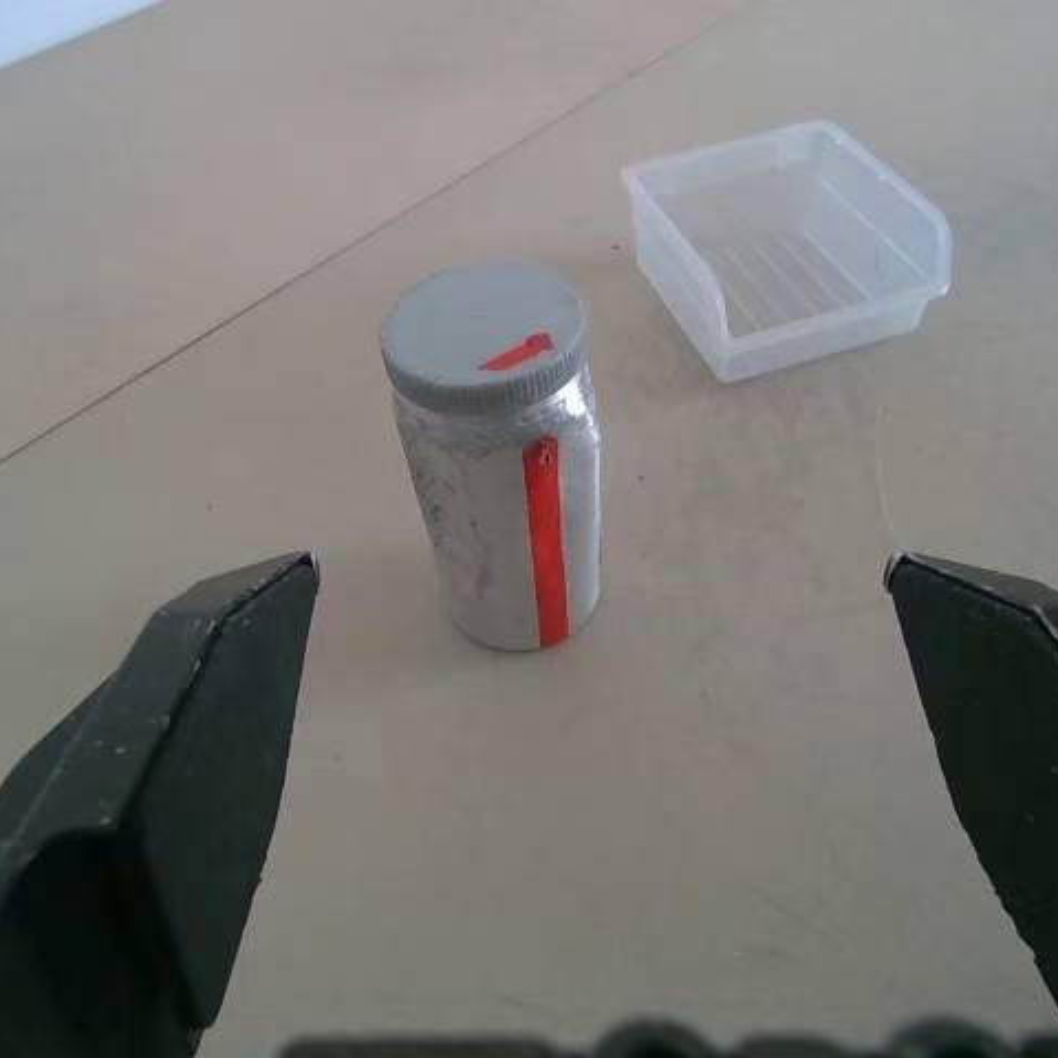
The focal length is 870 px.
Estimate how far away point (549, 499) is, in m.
0.217
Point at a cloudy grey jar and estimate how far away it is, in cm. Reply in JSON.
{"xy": [486, 347], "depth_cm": 19.5}
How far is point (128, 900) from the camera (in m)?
0.061
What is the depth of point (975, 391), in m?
0.320
